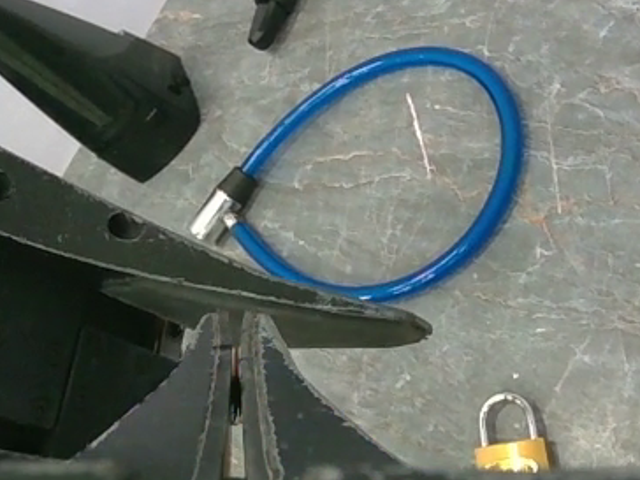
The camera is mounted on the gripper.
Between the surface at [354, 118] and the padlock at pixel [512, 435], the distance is 24.5 centimeters.
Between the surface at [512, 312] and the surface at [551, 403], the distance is 5.3 centimeters.
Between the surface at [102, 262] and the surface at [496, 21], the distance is 38.4 centimeters.
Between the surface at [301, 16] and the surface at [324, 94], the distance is 9.9 centimeters.
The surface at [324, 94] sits 55.2 centimeters from the camera.
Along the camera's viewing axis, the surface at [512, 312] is 42.3 centimeters out.
